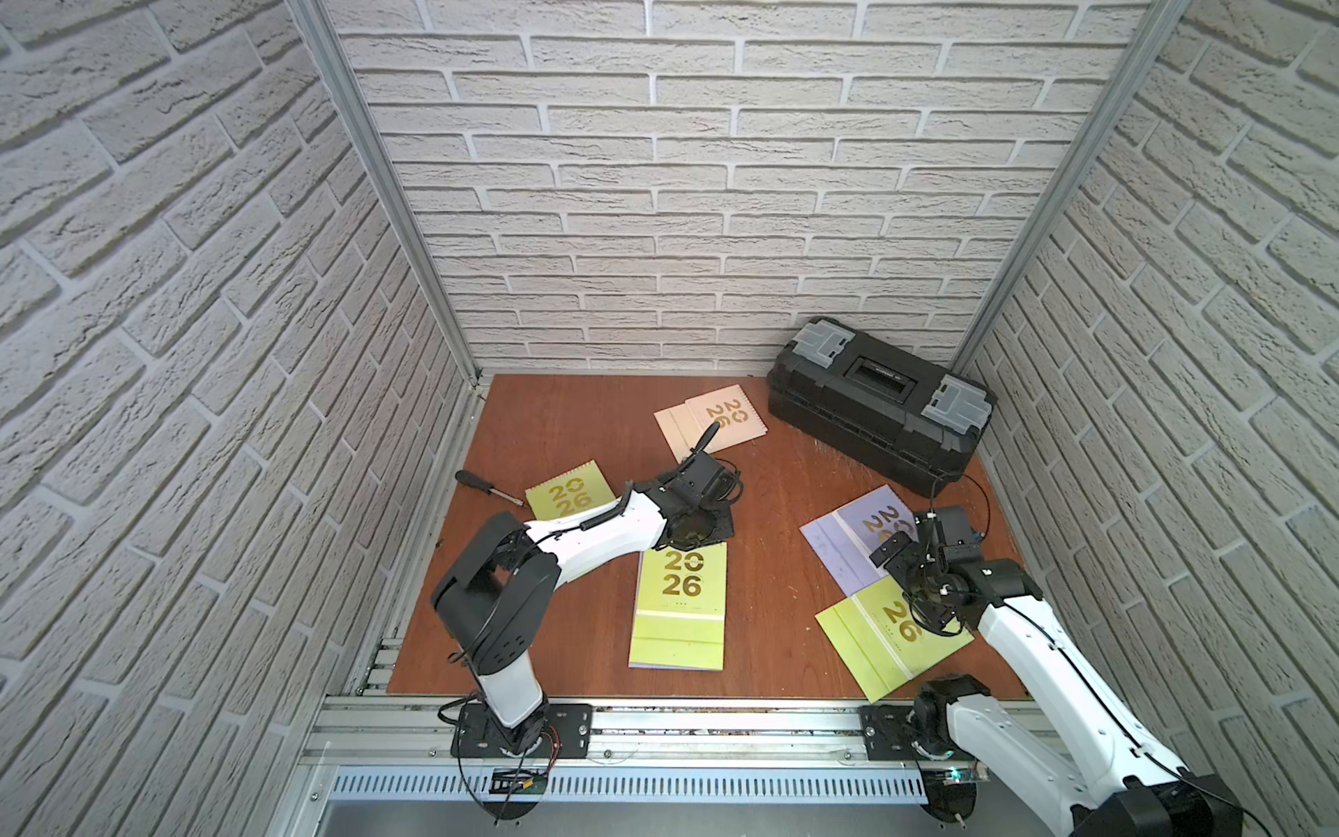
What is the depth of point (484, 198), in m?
0.939
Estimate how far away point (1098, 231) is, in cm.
84.1
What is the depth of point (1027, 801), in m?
0.526
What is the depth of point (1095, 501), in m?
0.839
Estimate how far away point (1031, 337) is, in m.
0.999
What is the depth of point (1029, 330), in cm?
100.7
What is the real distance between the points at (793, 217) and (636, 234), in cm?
30.6
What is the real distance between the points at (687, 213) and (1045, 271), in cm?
69.2
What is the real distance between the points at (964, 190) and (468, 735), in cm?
123.5
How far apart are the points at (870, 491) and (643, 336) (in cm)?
61.2
